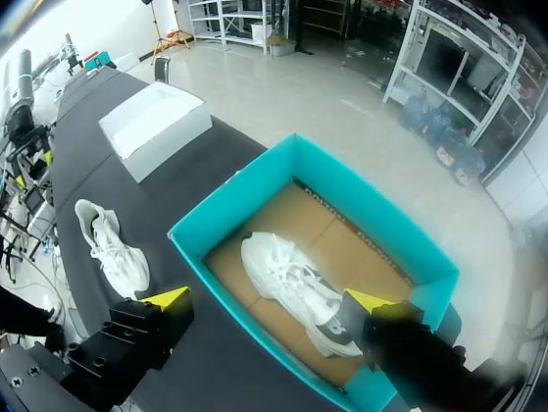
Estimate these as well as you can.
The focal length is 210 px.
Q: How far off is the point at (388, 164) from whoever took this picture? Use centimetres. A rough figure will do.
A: It's roughly 158 centimetres from the lens.
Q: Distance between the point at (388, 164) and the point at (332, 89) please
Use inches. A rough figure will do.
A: Around 47 inches.
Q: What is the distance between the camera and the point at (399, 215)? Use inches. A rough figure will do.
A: Around 12 inches.
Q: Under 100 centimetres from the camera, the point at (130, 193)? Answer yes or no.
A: yes
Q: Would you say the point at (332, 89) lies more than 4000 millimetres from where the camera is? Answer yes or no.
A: no
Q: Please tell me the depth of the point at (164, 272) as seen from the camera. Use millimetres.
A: 387 millimetres from the camera.
